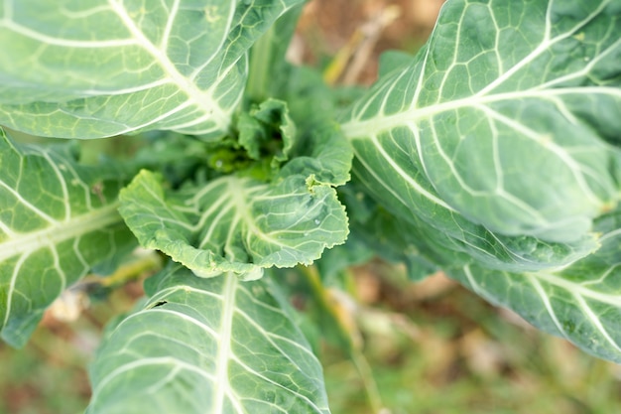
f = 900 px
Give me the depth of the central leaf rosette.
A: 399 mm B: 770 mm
A
